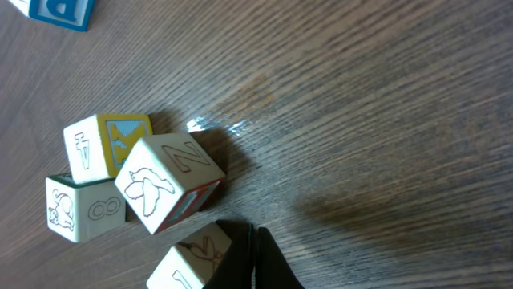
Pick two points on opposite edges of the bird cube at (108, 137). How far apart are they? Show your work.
Physical span ~ 2.9 cm
Opposite edges: (104, 115), (116, 176)
Span in pixels = sqrt((116 - 104)**2 + (176 - 115)**2) = 62 px
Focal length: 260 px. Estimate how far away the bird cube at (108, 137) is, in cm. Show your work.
Distance from the camera = focal length * physical span / span in pixels = 260 * 2.9 / 62 = 12.2 cm
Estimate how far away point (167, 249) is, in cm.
14.8
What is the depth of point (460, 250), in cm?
8.4
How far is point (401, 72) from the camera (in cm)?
8.6
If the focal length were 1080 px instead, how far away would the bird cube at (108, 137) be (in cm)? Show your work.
Distance from the camera = focal length * physical span / span in pixels = 1080 * 2.9 / 62 = 50.5 cm
